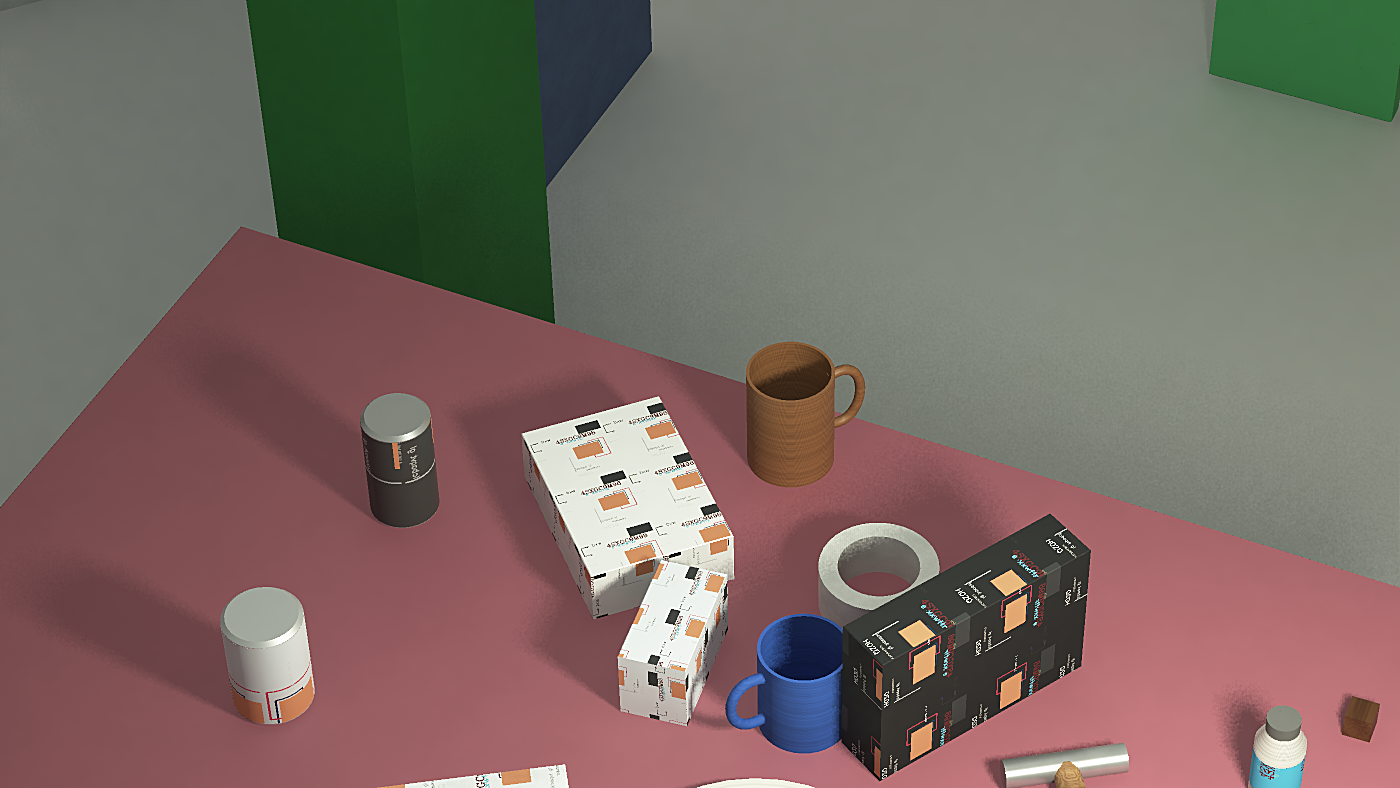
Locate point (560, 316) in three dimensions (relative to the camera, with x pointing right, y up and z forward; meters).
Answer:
(-0.192, 0.106, 4.805)

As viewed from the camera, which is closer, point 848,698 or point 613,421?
point 848,698

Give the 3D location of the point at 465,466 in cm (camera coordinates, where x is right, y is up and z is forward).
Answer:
(-22.7, -7.0, 338.3)

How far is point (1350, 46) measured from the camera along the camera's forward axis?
5.011 metres

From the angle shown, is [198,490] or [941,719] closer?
[941,719]

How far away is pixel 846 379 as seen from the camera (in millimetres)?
4703

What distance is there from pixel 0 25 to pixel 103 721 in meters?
2.368

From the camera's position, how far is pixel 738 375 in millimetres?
4713

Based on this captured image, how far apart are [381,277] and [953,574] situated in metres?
0.810

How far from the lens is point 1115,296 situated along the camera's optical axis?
4813mm

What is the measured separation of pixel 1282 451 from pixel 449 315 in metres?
1.468

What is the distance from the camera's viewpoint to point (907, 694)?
3.032m

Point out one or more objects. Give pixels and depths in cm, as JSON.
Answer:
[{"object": "mug", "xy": [796, 684], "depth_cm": 305.0}, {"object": "bottle", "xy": [1279, 750], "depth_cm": 300.6}]

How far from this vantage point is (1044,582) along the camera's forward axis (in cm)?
306.0

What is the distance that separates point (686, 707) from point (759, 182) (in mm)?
1973

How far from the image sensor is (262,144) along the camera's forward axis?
5086 mm

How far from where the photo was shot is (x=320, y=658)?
320.7 cm
